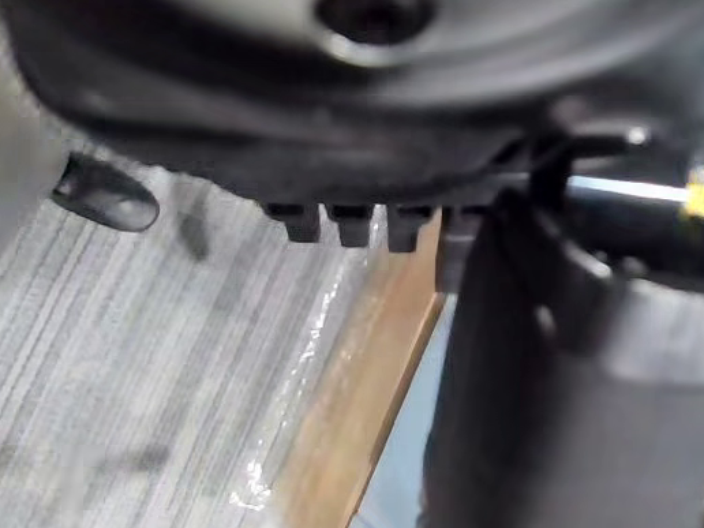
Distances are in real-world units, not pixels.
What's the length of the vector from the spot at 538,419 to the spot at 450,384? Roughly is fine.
2cm
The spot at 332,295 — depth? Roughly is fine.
69cm
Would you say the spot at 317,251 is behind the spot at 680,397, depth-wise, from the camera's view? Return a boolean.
true
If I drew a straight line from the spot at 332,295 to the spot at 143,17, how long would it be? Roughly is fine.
66cm
